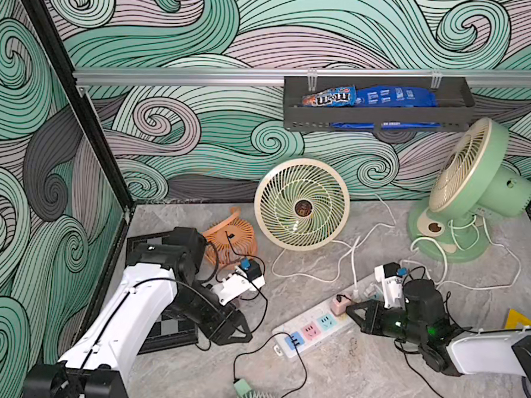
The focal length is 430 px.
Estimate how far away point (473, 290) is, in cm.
104.8
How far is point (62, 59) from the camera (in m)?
0.928
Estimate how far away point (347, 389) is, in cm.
88.9
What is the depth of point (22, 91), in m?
0.845
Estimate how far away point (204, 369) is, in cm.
91.2
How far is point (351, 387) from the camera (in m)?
0.894
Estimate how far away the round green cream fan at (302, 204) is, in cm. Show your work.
Edges: (269, 171), (335, 236)
Actual span ~ 22.9 cm
Apparent span = sqrt((335 - 269)**2 + (236 - 171)**2) = 93 px
Distance from the camera = focal length * actual span / apparent span = 430 * 22.9 / 93 = 105.9 cm
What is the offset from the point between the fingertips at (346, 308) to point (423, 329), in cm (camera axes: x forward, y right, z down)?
-18.1, 11.7, 0.6
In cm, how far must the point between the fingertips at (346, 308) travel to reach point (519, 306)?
42.3
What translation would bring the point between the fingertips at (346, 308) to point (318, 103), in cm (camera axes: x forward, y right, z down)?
1.7, -6.1, -44.1
